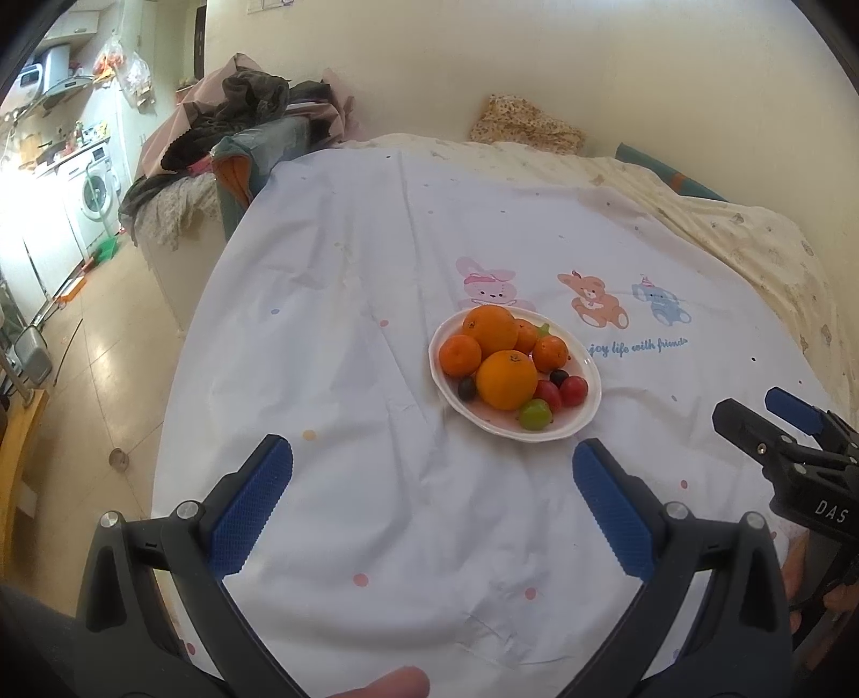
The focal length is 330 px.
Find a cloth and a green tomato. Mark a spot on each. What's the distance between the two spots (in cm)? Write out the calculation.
Cloth: pixel (349, 349), depth ≈ 33.5 cm
Green tomato: pixel (534, 414), depth ≈ 30.2 cm
Gap in the image plane ≈ 19.4 cm
Depth gap = 33.5 − 30.2 = 3.3 cm
Straight-line distance = √(gap in the image plane² + depth gap²) = √(19.4² + 3.3²) = 19.7 cm
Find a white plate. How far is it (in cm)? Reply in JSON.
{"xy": [582, 421], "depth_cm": 30.0}
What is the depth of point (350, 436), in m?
0.265
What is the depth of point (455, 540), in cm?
22.0
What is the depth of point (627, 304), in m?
0.479
